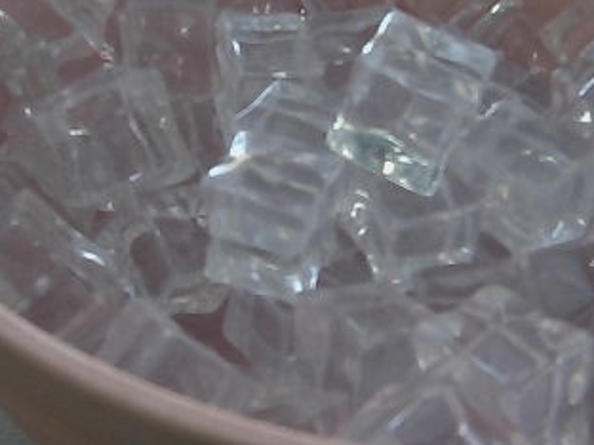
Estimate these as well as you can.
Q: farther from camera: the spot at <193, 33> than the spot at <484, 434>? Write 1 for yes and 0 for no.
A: 1
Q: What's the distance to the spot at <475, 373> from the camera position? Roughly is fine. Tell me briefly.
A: About 144 mm.
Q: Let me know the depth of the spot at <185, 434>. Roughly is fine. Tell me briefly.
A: Somewhere near 95 mm.
